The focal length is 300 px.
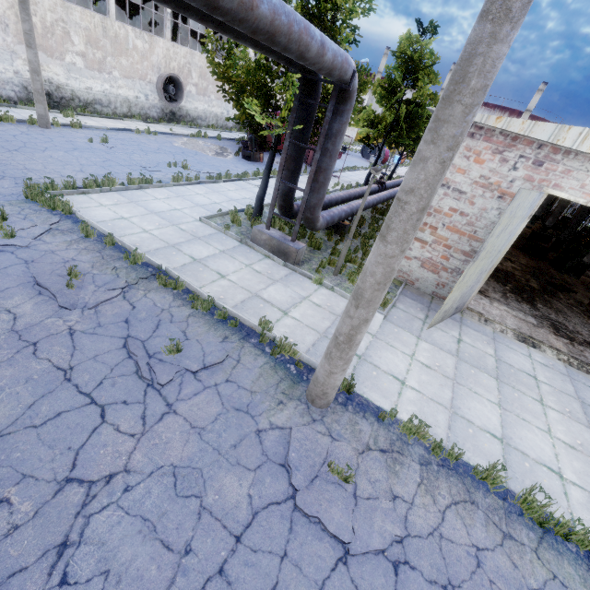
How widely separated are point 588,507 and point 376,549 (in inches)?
163

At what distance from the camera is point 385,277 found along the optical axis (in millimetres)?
3711

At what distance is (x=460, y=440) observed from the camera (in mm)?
5363

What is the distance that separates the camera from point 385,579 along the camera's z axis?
11.2 ft

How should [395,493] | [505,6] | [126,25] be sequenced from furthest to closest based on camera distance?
1. [126,25]
2. [395,493]
3. [505,6]

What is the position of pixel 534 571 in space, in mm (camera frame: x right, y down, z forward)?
(3163, 3651, 3900)

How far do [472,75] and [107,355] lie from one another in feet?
19.7

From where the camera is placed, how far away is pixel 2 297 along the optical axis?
5301 mm

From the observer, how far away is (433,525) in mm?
4043

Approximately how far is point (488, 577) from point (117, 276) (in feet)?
26.5

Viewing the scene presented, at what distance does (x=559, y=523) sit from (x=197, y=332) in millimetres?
6737

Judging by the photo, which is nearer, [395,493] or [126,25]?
[395,493]

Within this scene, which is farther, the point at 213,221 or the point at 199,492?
the point at 213,221

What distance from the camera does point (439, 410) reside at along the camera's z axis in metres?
5.83

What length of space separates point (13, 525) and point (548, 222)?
35147 millimetres

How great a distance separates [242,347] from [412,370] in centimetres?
382

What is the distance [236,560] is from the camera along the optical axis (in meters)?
3.21

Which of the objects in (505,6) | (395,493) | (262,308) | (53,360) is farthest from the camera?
(262,308)

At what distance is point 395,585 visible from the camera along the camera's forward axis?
3389 millimetres

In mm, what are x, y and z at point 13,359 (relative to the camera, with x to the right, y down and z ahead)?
(-4203, 970, 4402)

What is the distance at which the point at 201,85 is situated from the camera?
25.4 metres

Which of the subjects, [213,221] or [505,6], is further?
[213,221]

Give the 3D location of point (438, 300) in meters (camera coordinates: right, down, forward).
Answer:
(4.85, 0.20, 9.98)
